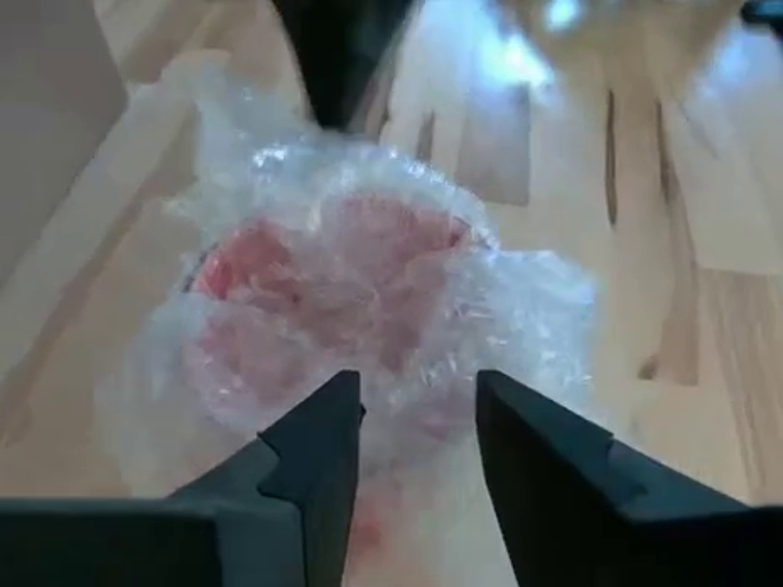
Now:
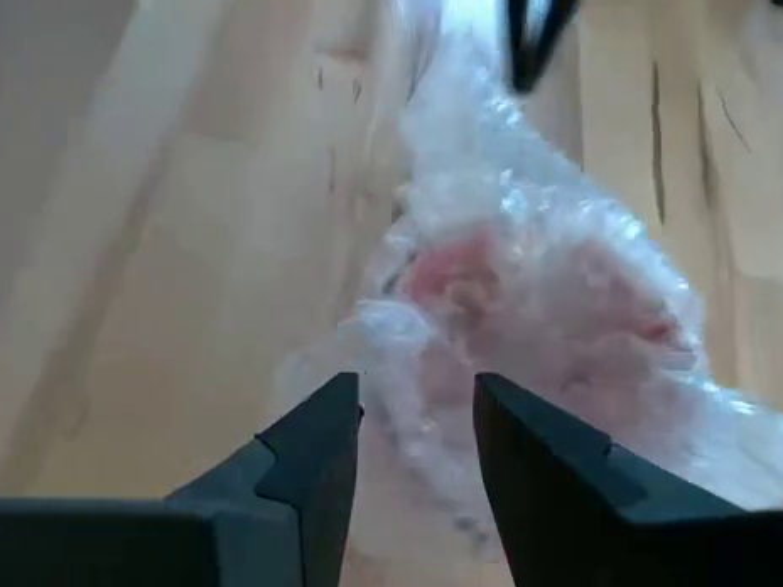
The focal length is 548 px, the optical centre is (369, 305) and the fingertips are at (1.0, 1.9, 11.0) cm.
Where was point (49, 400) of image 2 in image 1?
out of view
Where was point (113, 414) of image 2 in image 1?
[51, 427]
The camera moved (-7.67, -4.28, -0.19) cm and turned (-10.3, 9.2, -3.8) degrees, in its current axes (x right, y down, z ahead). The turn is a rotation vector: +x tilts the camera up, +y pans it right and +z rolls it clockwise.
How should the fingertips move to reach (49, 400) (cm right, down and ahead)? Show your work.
In image 1: out of view, so can't triangulate
Depth ≈ 21.7 cm
Right of the camera = (x − centre x) × depth ÷ focal length = (49 − 369) × 21.7 ÷ 548 = -12.7 cm
Down from the camera = (y − centre y) × depth ÷ focal length = (400 − 305) × 21.7 ÷ 548 = 3.8 cm
From the fingertips = (right, down, depth) − fingertips = (-12.7, 3.8, 21.7) − (1.0, 1.9, 11.0) = (-13.7, 1.9, 10.7) cm
Between the fingers? no
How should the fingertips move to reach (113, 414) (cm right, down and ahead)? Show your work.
In image 1: (51, 427)
Lens distortion: small
With the camera's turn undone = (51, 427) rotated by (10.3, -9.2, 3.8) degrees = (-76, 308)
Parallax in x = -76 − 113 = -189 px
Pixels from centre = -76 − 369 = -445 px
Depth = (focal length × move right − pixels from centre × move ahead) ÷ parallax = (548 × (-7.67) − (-445) × (-0.19)) ÷ (-189) = (-4203.16 − 84.55) ÷ (-189) = -4287.71 ÷ (-189) = 22.7 cm
Right of the camera = (x − centre x) × depth ÷ focal length = (113 − 369) × 22.7 ÷ 548 = -10.6 cm
Down from the camera = (y − centre y) × depth ÷ focal length = (414 − 305) × 22.7 ÷ 548 = 4.5 cm
From the fingertips = (right, down, depth) − fingertips = (-10.6, 4.5, 22.7) − (1.0, 1.9, 11.0) = (-11.6, 2.6, 11.7) cm
Between the fingers? no
